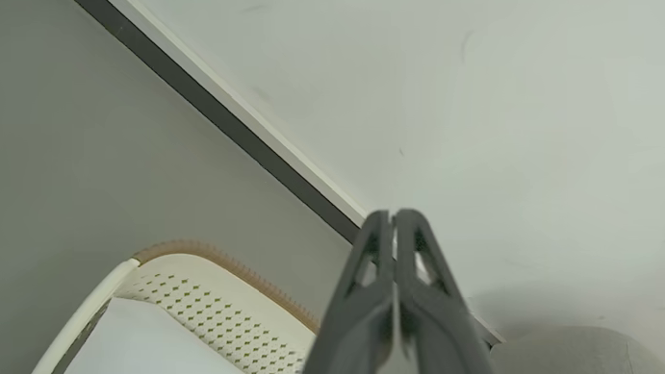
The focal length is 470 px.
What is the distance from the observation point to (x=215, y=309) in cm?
49.3

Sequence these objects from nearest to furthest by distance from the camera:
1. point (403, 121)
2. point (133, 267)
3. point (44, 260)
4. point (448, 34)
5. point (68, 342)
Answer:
1. point (68, 342)
2. point (133, 267)
3. point (44, 260)
4. point (448, 34)
5. point (403, 121)

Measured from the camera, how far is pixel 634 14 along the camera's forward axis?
1.633 feet

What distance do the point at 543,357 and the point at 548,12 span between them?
482 millimetres

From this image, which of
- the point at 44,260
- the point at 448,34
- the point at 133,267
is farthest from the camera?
the point at 448,34

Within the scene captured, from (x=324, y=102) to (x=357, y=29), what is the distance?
0.12 m

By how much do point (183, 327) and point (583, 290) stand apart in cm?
64.3

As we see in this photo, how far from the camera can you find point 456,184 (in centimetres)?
70.1

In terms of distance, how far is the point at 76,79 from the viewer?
621 millimetres

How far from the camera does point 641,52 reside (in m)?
0.52

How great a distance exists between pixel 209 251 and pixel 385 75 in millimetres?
334

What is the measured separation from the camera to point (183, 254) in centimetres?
43.5

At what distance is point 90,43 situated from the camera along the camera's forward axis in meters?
0.66

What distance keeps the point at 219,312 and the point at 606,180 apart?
541 millimetres

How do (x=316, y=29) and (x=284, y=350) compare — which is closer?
(x=284, y=350)

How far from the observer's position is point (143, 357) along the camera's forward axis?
0.44m

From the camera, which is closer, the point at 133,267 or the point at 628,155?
the point at 133,267

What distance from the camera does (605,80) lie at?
0.55 meters

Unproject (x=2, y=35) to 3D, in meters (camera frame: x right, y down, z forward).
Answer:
(-0.387, -0.179, 0.581)

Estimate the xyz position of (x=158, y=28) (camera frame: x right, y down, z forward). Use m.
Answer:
(-0.236, -0.218, 0.664)

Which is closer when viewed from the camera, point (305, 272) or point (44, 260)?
point (44, 260)

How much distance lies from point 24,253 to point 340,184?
423 mm

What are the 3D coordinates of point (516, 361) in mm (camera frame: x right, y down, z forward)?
(284, 270, 695)
